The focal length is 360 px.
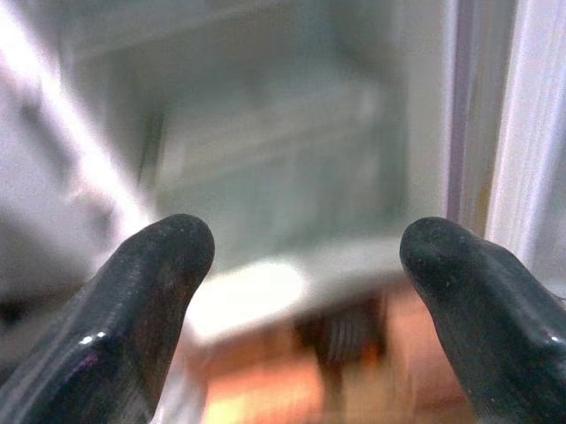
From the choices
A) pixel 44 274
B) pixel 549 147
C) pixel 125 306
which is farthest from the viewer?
pixel 44 274

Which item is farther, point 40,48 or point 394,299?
point 394,299

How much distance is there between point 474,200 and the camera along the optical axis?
449 mm

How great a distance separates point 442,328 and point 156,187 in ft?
1.468

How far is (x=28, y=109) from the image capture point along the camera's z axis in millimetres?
312

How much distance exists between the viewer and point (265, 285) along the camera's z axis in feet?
1.985

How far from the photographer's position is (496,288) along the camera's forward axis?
0.216 feet

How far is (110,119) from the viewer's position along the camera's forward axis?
18.04 inches

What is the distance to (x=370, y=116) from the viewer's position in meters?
0.494

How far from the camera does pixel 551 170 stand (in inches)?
12.71

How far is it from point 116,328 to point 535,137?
1.255 ft

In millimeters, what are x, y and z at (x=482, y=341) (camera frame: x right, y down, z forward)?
(39, 25, 69)

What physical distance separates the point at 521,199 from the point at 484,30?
0.173 metres

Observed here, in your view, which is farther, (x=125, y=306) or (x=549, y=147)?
(x=549, y=147)

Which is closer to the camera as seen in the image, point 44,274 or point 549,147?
point 549,147

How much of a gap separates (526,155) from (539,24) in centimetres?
11.5

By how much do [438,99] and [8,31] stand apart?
43.8 centimetres

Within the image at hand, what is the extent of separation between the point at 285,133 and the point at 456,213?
25.7 cm

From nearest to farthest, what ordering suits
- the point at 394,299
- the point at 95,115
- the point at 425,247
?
the point at 425,247 < the point at 95,115 < the point at 394,299

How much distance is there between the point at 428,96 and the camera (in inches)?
17.67

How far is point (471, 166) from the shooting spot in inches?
16.92

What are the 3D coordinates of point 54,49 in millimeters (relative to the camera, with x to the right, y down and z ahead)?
(-235, -166, 362)

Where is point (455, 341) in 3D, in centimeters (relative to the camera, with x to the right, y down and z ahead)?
(3.8, 2.9, 7.9)
